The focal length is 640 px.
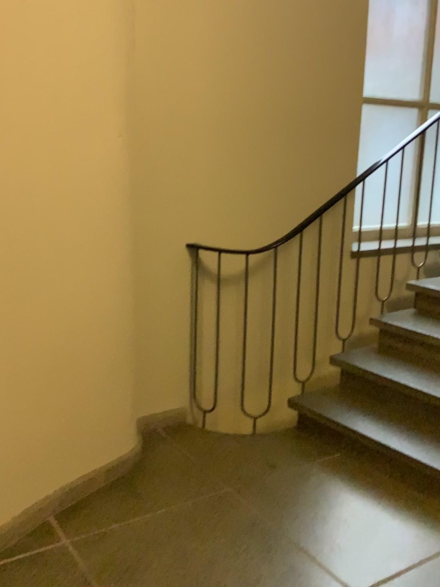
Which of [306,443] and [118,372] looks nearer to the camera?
[118,372]

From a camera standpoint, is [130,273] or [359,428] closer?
[130,273]

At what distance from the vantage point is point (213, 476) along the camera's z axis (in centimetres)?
275

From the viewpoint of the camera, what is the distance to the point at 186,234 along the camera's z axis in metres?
3.08

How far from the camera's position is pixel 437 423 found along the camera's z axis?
114 inches

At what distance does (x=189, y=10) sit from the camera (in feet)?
9.33

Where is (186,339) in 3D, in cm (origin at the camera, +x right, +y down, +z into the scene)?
(-17, 23, 321)

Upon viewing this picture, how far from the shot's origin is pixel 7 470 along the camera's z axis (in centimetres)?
225

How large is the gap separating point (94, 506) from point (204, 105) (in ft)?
5.96

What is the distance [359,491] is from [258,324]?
43.4 inches

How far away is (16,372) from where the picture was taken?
2.21 meters

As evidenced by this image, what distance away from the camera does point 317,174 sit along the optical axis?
347 cm

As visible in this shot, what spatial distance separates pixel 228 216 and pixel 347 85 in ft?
3.42

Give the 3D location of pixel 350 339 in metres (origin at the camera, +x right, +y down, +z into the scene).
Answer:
(0.77, 0.27, 3.76)

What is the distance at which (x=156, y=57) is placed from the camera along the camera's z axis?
2.78 meters

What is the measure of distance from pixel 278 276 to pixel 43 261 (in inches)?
60.8

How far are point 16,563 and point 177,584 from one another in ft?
1.77

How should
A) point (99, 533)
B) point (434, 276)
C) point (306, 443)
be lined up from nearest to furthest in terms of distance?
point (99, 533) < point (306, 443) < point (434, 276)

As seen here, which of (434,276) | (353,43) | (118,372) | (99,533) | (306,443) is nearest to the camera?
(99,533)

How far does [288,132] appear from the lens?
10.9ft

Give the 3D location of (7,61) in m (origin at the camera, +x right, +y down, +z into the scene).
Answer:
(-0.66, -0.72, 1.97)

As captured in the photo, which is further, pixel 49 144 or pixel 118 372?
pixel 118 372

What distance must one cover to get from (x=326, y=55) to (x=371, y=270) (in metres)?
1.29
